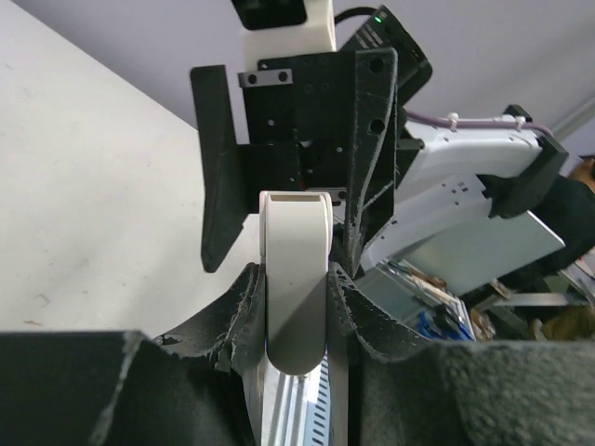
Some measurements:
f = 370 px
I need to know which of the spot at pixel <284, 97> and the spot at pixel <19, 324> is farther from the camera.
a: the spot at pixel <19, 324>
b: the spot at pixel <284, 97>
a
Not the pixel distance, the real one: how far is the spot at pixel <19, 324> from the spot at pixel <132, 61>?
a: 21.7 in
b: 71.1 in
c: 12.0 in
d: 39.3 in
a
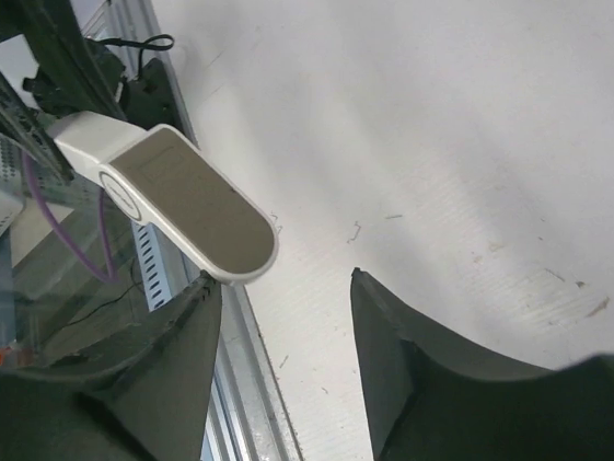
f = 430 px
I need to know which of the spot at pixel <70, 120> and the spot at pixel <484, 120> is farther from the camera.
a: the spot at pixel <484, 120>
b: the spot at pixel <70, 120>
a
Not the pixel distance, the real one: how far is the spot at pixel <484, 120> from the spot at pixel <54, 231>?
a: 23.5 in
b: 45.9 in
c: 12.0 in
a
